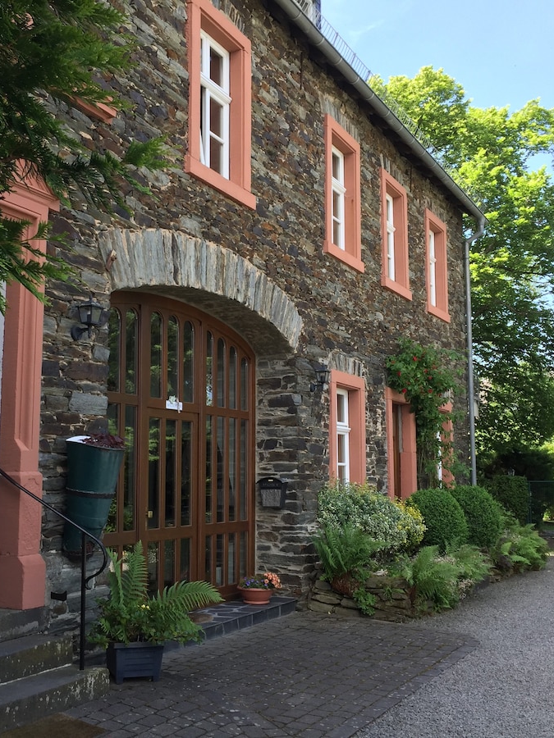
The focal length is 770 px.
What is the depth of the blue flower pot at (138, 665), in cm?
518.4
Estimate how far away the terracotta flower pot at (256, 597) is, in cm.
795.3
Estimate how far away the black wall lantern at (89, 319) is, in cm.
557.0
